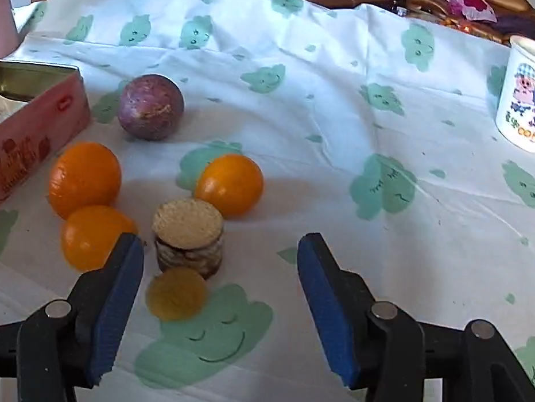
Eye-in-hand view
to get centred horizontally in the frame, the purple round fruit at <151, 104> needs to go right.
In image terms, the vertical direction the small orange fruit at <231, 183> must move to reach the purple round fruit at <151, 104> is up.
